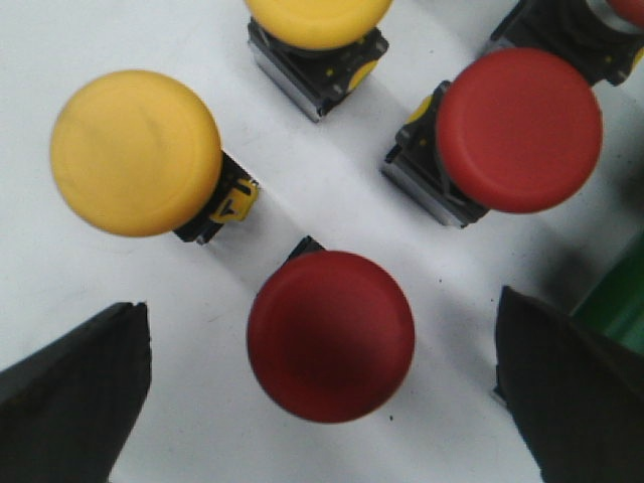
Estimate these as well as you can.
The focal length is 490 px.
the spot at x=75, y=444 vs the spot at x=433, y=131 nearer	The spot at x=75, y=444
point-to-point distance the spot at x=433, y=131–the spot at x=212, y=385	12 cm
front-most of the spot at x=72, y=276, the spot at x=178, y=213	The spot at x=178, y=213
